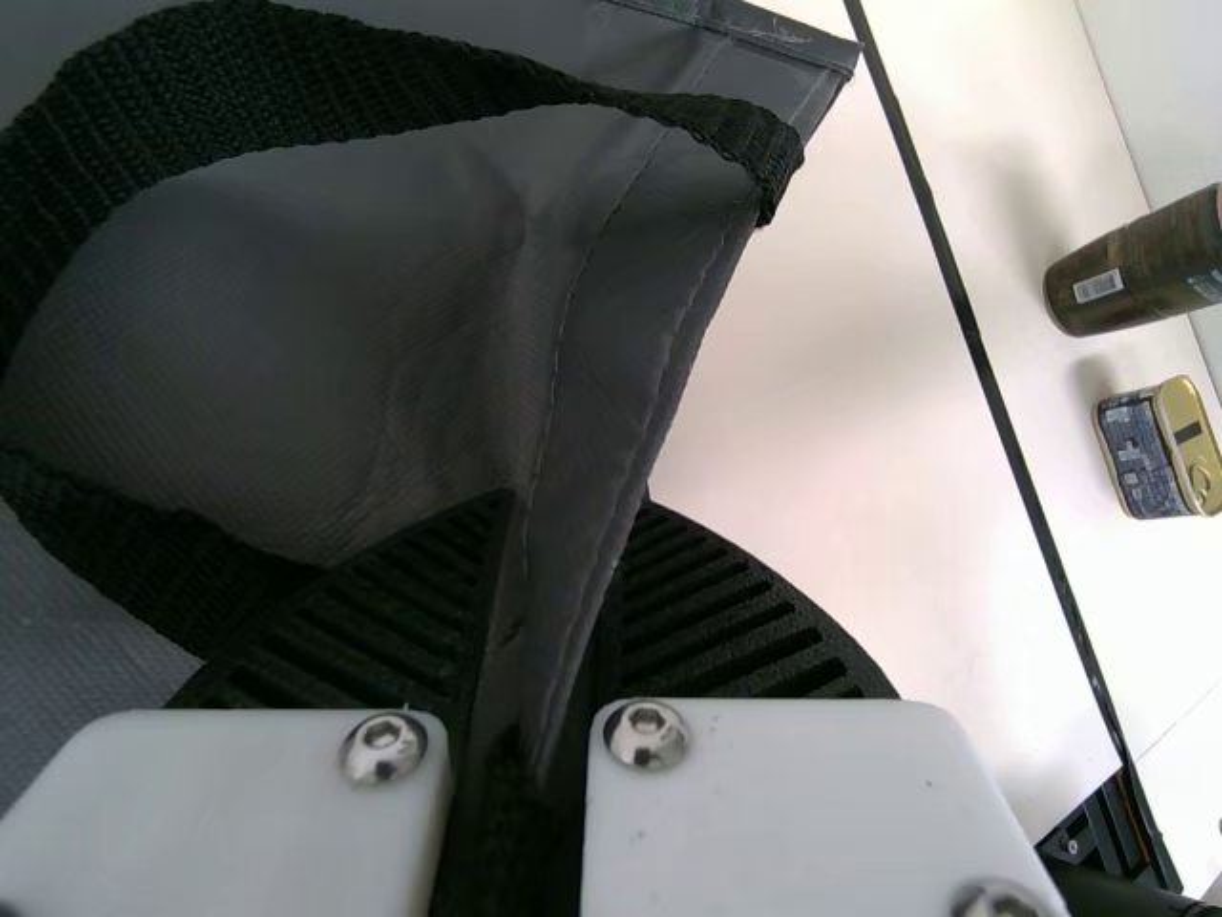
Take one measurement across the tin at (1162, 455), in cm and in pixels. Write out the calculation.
Actual span: about 9.1 cm
Edges: (1141, 391), (1182, 514)
Apparent span = sqrt((1182 - 1141)^2 + (514 - 391)^2) = 130 px
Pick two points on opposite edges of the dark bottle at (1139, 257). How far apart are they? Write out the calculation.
Actual span: about 6.9 cm
Edges: (1125, 226), (1166, 316)
Apparent span = sqrt((1166 - 1125)^2 + (316 - 226)^2) = 99 px
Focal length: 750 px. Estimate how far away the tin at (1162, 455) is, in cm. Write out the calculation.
Distance from the camera = focal length * actual span / apparent span = 750 * 9.1 / 130 = 52.5 cm
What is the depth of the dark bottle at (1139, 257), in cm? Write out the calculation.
Distance from the camera = focal length * actual span / apparent span = 750 * 6.9 / 99 = 52.3 cm
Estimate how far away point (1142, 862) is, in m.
0.492
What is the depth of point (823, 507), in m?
0.407
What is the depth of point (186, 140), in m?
0.174
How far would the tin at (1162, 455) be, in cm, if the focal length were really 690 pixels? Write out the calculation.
Distance from the camera = focal length * actual span / apparent span = 690 * 9.1 / 130 = 48.3 cm
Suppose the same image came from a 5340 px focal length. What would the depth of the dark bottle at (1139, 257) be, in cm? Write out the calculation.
Distance from the camera = focal length * actual span / apparent span = 5340 * 6.9 / 99 = 372.2 cm
